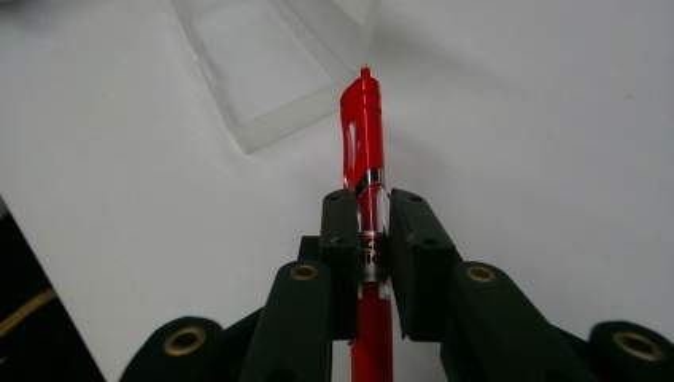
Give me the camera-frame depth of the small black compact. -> This photo doesn't show any small black compact.
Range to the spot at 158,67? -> Somewhere near 25.2 cm.
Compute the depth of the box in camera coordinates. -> The box sits about 22.8 cm away.
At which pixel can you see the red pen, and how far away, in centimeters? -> 363,136, 10.7 cm
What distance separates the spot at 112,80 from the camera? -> It's about 25.3 cm away.
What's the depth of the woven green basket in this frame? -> This photo doesn't show any woven green basket.
